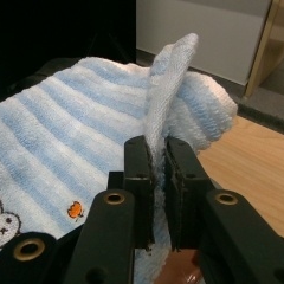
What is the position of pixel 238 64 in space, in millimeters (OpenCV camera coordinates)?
(474, -382, 1281)

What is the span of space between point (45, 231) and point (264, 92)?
4.870ft

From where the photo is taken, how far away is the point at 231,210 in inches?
2.58

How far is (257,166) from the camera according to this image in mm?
300

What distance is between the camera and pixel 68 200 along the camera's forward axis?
126mm

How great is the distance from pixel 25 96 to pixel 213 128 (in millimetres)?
121

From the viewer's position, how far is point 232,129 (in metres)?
0.345

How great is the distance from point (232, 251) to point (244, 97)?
4.689 feet

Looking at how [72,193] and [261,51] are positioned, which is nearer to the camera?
[72,193]

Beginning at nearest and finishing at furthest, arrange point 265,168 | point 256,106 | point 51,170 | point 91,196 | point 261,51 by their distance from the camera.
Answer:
point 91,196 → point 51,170 → point 265,168 → point 261,51 → point 256,106

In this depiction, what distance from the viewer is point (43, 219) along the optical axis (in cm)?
11.9

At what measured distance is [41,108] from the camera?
0.552 feet

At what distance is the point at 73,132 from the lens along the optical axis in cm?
16.4

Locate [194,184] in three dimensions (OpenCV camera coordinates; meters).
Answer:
(0.016, 0.012, 0.077)

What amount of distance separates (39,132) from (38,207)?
5.5cm

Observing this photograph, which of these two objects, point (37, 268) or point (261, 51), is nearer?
point (37, 268)

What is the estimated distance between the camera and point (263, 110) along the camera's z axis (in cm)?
128.7
